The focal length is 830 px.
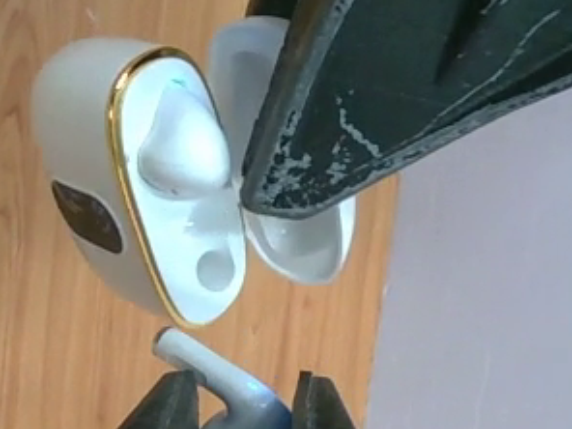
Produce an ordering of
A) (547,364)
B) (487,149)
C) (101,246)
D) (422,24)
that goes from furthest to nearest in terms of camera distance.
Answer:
1. (487,149)
2. (547,364)
3. (101,246)
4. (422,24)

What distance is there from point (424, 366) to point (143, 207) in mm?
479

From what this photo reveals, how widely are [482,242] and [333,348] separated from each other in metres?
0.124

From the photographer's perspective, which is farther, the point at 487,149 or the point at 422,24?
the point at 487,149

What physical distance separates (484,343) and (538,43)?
45.7 cm

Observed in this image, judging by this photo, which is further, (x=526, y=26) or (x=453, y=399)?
(x=453, y=399)

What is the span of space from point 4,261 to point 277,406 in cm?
24.4

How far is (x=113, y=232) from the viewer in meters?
0.142

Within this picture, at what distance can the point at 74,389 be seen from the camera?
375 mm

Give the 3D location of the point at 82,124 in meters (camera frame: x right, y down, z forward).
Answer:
(-0.032, -0.014, 0.132)

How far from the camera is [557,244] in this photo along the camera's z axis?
53.7 cm

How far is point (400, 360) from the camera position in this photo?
1.949 feet

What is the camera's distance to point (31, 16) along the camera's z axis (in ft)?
1.109

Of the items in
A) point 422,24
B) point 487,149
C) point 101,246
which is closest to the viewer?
point 422,24

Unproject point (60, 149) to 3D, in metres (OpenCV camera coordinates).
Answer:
(-0.037, -0.010, 0.138)

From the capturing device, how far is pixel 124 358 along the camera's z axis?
0.400 m

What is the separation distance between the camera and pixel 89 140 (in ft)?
0.432

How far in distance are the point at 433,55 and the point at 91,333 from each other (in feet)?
0.949

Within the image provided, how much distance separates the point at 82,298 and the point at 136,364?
2.06 inches

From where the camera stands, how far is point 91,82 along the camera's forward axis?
0.427 ft

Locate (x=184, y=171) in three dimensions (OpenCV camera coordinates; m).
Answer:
(-0.016, -0.007, 0.131)

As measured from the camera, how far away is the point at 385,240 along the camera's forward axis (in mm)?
600

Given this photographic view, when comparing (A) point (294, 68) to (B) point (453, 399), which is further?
(B) point (453, 399)
